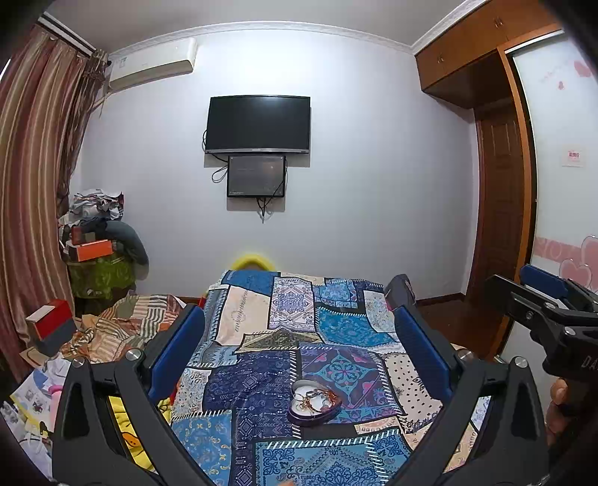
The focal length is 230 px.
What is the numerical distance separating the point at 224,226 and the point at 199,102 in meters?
1.005

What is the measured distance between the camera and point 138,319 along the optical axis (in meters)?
0.866

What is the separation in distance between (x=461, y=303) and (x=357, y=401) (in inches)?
86.35

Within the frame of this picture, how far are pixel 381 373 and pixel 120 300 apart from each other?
130.7 cm

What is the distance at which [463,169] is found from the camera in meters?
1.777

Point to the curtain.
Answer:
(34,168)

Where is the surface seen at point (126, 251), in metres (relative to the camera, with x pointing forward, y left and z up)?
(1.362, 1.308, -0.081)

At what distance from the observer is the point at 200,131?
145.6 centimetres

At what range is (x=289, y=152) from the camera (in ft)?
4.942

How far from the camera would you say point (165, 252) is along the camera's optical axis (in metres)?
1.574

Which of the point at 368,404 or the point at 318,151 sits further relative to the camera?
the point at 318,151

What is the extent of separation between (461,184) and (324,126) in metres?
1.445

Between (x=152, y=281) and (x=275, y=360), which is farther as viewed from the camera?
(x=152, y=281)

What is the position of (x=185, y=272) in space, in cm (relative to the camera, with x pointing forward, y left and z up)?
(162.4, 89.8, -24.8)

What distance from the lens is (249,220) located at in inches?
63.94

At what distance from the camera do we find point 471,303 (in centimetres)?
184.2

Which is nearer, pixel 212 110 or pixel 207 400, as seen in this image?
pixel 207 400

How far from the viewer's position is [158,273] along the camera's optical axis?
5.222 feet
